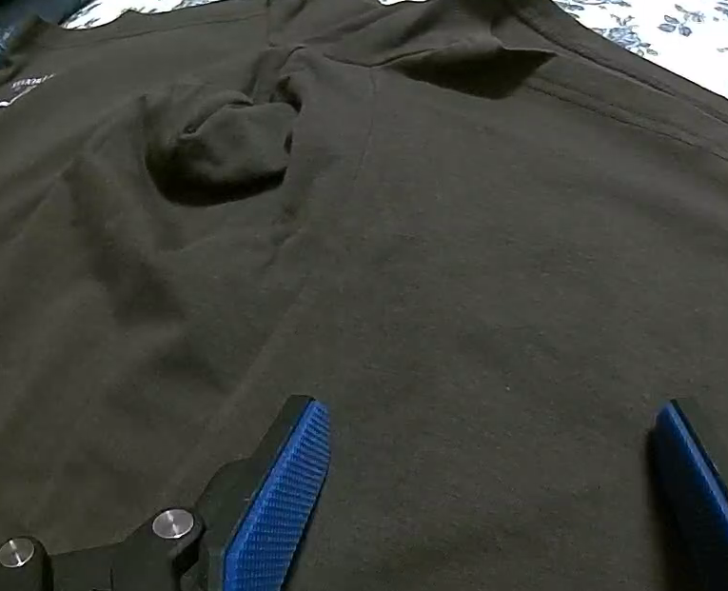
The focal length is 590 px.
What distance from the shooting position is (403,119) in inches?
6.46

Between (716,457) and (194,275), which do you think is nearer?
(716,457)

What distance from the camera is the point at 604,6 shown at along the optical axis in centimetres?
20.6

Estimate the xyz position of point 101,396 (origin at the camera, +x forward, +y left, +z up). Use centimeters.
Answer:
(12.6, 5.9, -2.2)

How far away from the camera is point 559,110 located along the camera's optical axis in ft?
0.532

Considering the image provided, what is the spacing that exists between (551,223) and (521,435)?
5.3 cm

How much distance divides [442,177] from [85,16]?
0.246m

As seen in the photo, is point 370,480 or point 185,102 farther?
point 185,102

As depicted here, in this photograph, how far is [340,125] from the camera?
0.541 feet

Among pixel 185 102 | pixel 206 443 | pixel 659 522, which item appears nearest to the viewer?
pixel 659 522

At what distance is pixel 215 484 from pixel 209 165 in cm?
10.0

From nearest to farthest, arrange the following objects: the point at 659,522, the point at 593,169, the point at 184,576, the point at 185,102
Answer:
the point at 184,576 < the point at 659,522 < the point at 593,169 < the point at 185,102

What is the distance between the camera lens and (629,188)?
0.139 meters

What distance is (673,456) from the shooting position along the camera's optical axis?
0.090 meters

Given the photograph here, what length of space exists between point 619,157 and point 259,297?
9.7 centimetres

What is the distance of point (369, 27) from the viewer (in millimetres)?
199

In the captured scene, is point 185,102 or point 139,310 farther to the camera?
point 185,102

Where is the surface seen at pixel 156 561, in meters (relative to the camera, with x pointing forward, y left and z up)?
(0.069, 0.027, -0.033)

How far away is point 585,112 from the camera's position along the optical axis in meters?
0.160

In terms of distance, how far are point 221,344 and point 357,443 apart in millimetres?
37

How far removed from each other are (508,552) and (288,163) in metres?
0.111

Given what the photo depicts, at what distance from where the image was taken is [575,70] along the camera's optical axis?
0.170 m

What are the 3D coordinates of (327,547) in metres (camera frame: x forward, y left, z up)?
(0.098, 0.007, -0.042)
